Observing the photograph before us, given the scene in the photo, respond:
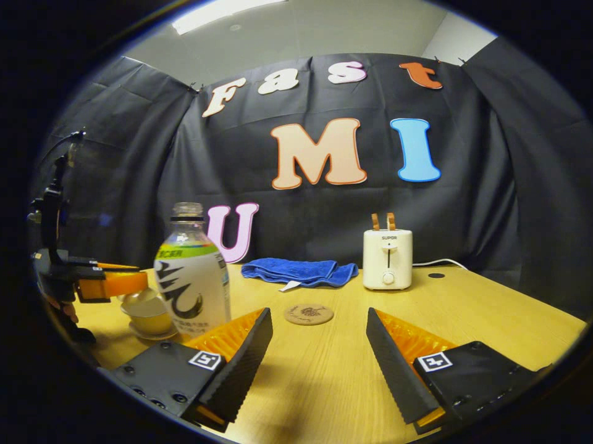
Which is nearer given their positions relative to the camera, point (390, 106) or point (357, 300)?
point (357, 300)

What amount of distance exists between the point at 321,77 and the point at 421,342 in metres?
1.106

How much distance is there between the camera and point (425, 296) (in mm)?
349

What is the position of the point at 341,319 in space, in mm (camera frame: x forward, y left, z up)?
(317, -76, -204)

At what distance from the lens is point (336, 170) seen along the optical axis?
71.6 cm

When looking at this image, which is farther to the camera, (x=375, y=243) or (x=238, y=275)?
(x=238, y=275)

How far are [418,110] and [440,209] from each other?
1.568 feet

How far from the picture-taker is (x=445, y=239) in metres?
0.562

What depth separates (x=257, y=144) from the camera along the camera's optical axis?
2.650 ft

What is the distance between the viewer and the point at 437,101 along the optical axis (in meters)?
0.527

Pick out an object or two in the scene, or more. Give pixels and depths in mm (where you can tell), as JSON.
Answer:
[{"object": "round cork coaster", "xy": [308, 314], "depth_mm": 345}, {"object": "cream teacup", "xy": [146, 318]}, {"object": "capless clear plastic water bottle", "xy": [193, 278]}]

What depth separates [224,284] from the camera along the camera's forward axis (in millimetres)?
155

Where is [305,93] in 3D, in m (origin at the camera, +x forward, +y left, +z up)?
(0.745, -0.014, 0.679)

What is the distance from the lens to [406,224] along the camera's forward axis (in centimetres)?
62.3

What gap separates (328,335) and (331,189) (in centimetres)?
58.1

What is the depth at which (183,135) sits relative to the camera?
0.866m

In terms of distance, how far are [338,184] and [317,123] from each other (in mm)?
321

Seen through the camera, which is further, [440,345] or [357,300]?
[357,300]
